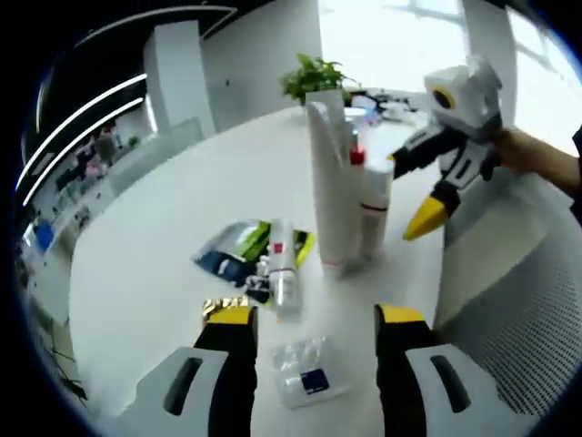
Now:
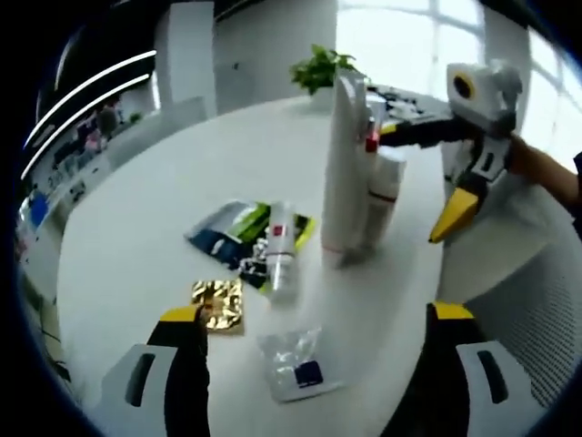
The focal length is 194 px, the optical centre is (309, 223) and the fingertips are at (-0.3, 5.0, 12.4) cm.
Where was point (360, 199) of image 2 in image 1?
[352, 212]
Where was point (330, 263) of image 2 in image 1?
[330, 275]
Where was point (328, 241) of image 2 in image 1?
[325, 255]
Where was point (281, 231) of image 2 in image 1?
[281, 248]
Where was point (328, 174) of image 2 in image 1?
[315, 194]
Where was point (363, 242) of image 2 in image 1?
[360, 253]
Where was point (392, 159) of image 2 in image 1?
[379, 171]
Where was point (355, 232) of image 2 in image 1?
[350, 244]
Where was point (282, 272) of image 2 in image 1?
[285, 288]
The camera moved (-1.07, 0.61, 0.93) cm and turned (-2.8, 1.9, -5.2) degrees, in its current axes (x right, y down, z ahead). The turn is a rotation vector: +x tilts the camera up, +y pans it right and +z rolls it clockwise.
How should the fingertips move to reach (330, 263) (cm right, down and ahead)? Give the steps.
In image 1: (330, 275)
Lens distortion: small
With the camera's turn undone = (330, 275) rotated by (2.8, -1.9, 5.2) degrees = (319, 266)
Disparity in x = 319 − 330 = -11 px
Pixels from centre = 319 − 309 = 10 px
Depth = (focal length × move right − pixels from centre × move ahead) ÷ disparity = (194 × (-1.07) − 10 × 0.93) ÷ (-11) = (-207.58 − 9.3) ÷ (-11) = -216.88 ÷ (-11) = 19.7 cm
Right of the camera = (x − centre x) × depth ÷ focal length = (330 − 309) × 19.7 ÷ 194 = 2.1 cm
Down from the camera = (y − centre y) × depth ÷ focal length = (263 − 223) × 19.7 ÷ 194 = 4.1 cm
Offset = (right, down, depth) − fingertips = (2.1, 4.1, 19.7) − (-0.3, 5.0, 12.4) = (2.4, -0.9, 7.3) cm
Between the fingers? no
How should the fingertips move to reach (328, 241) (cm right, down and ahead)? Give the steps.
In image 1: (325, 255)
Lens distortion: small
With the camera's turn undone = (325, 255) rotated by (2.8, -1.9, 5.2) degrees = (316, 246)
Disparity in x = 316 − 328 = -12 px
Pixels from centre = 316 − 309 = 7 px
Depth = (focal length × move right − pixels from centre × move ahead) ÷ disparity = (194 × (-1.07) − 7 × 0.93) ÷ (-12) = (-207.58 − 6.51) ÷ (-12) = -214.09 ÷ (-12) = 17.8 cm
Right of the camera = (x − centre x) × depth ÷ focal length = (328 − 309) × 17.8 ÷ 194 = 1.7 cm
Down from the camera = (y − centre y) × depth ÷ focal length = (241 − 223) × 17.8 ÷ 194 = 1.7 cm
Offset = (right, down, depth) − fingertips = (1.7, 1.7, 17.8) − (-0.3, 5.0, 12.4) = (2.0, -3.3, 5.4) cm
Between the fingers? no
